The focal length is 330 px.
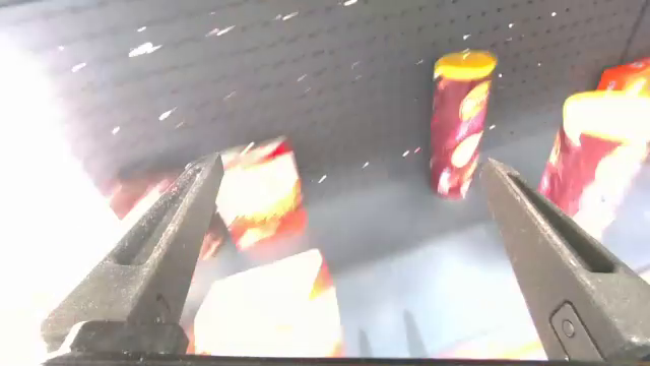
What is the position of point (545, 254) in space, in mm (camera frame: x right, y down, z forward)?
(55, 17, 82)

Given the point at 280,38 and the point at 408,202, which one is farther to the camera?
the point at 408,202

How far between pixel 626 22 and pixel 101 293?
781 mm

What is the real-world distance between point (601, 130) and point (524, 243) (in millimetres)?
300

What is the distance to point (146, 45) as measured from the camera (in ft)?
1.050

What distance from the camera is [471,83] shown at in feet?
1.373

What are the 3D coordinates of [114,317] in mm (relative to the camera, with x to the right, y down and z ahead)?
(-39, 24, 61)

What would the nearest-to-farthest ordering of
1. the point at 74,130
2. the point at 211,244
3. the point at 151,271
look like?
the point at 151,271 < the point at 74,130 < the point at 211,244

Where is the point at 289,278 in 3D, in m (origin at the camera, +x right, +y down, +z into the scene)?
(-0.024, 0.062, 0.228)

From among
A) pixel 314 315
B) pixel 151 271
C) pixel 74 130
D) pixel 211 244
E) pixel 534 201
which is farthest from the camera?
pixel 211 244

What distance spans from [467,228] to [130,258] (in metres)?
0.465

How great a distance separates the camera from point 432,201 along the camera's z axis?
1.689ft

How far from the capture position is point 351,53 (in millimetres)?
398

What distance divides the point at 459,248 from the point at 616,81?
17.72 inches

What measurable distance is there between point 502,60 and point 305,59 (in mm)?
316

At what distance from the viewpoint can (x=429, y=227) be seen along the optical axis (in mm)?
475

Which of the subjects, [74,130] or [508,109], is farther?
[508,109]

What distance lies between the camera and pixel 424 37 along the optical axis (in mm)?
423

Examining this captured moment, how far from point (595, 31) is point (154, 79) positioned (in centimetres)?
66.1

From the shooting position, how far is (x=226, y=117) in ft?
1.272

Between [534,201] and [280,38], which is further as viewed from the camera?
[280,38]

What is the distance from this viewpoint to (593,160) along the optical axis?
12.27 inches

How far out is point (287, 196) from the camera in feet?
1.441
